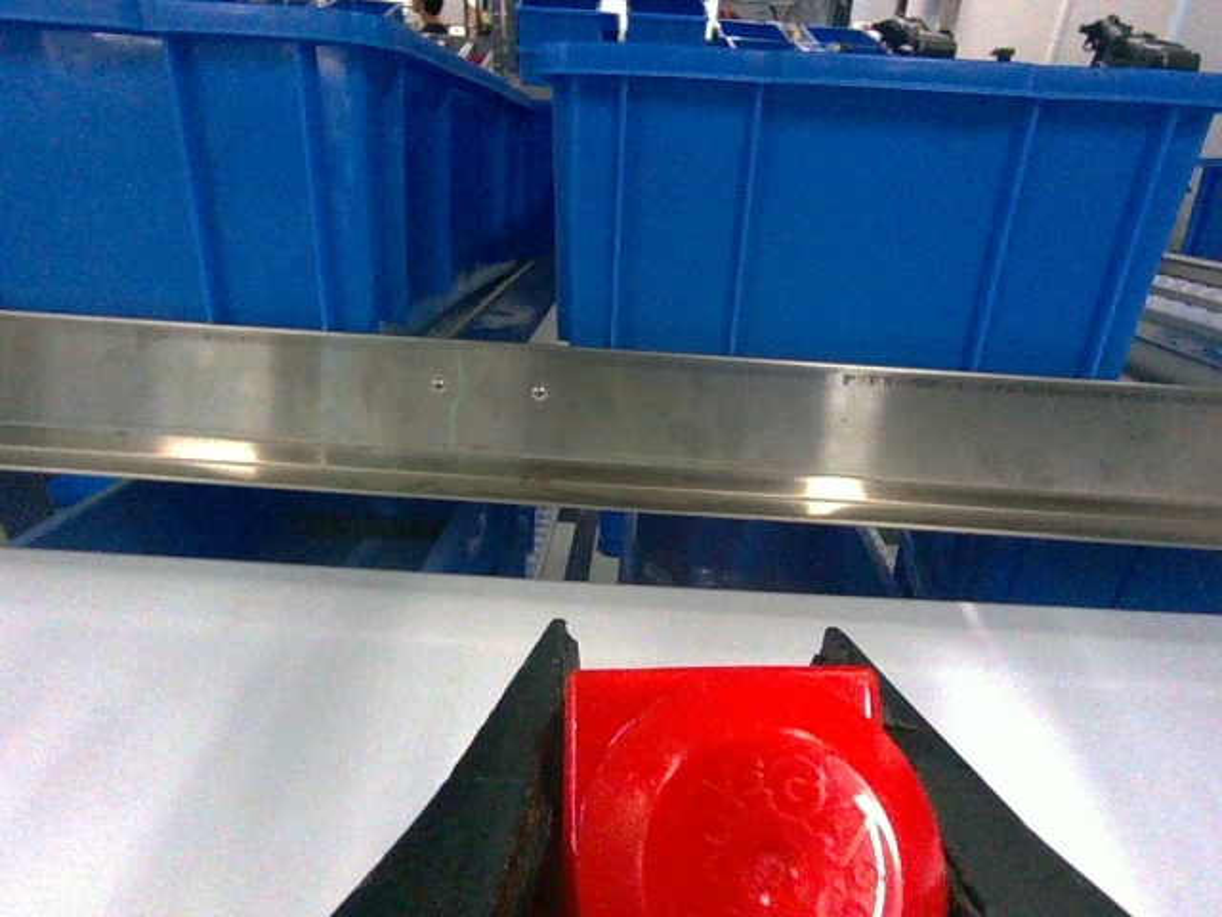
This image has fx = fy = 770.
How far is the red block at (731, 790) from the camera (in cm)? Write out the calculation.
Actual size ≈ 3.2 cm
Endpoints: (564, 790), (925, 790)
Size in the image = 925 − 564 = 361 px
Distance = focal length × actual size ÷ size in the image = 770 × 3.2 ÷ 361 = 6.8 cm
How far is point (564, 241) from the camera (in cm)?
41.2
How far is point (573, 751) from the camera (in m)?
0.07
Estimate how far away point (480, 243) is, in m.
0.66
